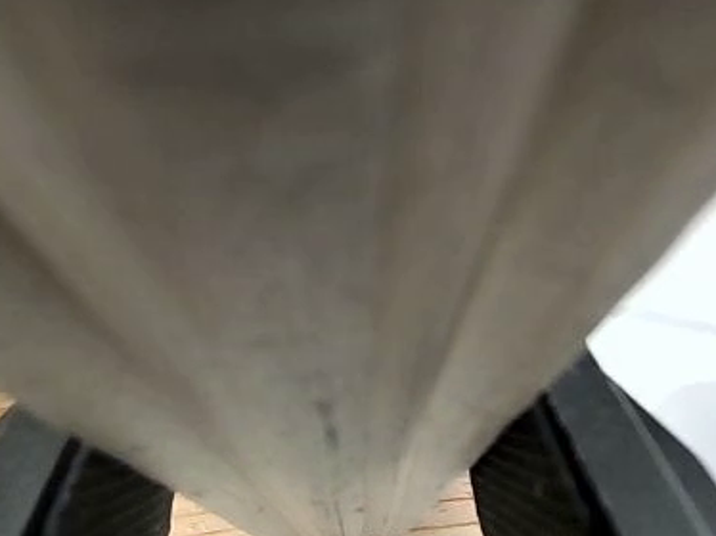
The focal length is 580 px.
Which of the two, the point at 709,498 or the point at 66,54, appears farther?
the point at 709,498

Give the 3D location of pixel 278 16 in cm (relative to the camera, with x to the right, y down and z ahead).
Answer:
(-0.5, -1.5, 3.3)

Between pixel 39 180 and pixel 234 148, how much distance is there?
0.045 feet

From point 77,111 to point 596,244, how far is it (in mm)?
39

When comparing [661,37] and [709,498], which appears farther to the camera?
[709,498]

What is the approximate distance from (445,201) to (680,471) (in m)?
0.041

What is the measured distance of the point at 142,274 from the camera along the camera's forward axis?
4.3cm

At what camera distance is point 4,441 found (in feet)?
0.195

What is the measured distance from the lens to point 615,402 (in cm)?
6.7

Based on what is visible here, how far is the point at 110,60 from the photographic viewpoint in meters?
0.033

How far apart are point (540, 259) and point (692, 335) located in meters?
0.197

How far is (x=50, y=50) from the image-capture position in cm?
3.3

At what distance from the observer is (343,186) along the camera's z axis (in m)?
0.039

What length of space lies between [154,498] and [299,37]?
6.4 cm

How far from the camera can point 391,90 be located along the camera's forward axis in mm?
36

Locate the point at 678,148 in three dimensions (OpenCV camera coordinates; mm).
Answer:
(21, -8, 41)

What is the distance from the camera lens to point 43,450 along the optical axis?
5.8 centimetres

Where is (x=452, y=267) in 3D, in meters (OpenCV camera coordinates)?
(0.007, 0.000, 0.046)

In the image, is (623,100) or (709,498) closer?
(623,100)

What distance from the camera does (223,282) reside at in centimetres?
4.4

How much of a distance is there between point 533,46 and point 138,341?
0.124 ft
